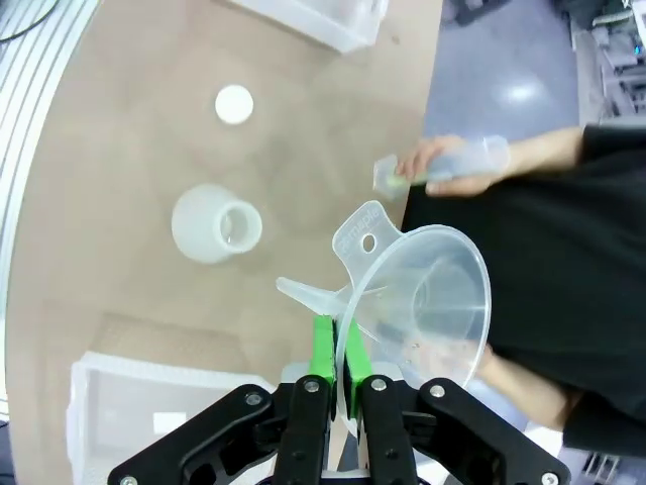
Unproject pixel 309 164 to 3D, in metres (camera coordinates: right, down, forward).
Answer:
(-0.025, -0.127, 0.552)

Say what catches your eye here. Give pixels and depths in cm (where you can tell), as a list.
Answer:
- frosted conical flask (217,225): 33.7 cm
- clear plastic funnel (424,293)

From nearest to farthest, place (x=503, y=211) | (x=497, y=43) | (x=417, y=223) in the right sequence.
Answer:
(x=503, y=211) < (x=417, y=223) < (x=497, y=43)

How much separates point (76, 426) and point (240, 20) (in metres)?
0.638

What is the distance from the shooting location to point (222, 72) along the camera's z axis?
1.558ft

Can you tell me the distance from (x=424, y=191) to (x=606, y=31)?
189.82 inches

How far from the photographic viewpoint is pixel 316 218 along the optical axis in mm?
566

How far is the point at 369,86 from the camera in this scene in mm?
591

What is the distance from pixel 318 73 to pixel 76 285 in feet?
1.572

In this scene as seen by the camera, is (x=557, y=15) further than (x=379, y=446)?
Yes

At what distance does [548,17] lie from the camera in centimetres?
239.0

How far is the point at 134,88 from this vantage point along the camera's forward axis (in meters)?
0.419

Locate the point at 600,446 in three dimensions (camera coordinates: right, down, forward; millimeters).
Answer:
(398, 288, 365)

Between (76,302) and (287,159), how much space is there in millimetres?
366

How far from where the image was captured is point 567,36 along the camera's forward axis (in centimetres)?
258.2

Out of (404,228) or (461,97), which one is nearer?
(404,228)

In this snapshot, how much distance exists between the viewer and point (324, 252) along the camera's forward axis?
0.576 meters

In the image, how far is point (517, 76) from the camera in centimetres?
212.5
